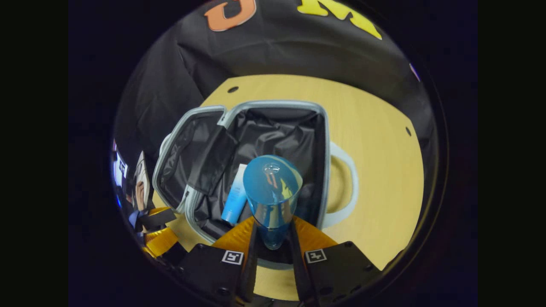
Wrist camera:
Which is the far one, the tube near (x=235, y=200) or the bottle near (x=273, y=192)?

The tube.

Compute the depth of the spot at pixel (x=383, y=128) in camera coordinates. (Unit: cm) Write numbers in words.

Thirty centimetres.

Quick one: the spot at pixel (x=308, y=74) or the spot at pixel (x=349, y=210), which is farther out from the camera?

The spot at pixel (x=308, y=74).

